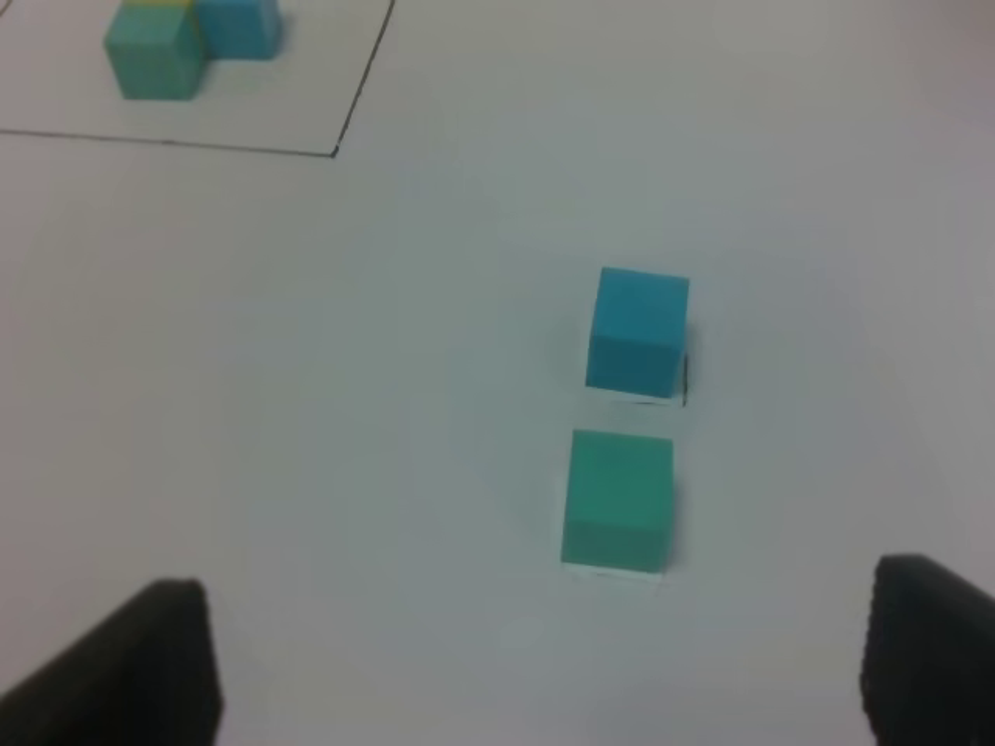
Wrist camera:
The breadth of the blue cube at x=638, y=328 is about 1.6 in.
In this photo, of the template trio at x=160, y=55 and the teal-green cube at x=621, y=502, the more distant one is the template trio.
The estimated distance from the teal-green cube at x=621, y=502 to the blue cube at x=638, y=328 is 3.4 in.
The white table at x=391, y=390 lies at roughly 17.3 in from the camera.
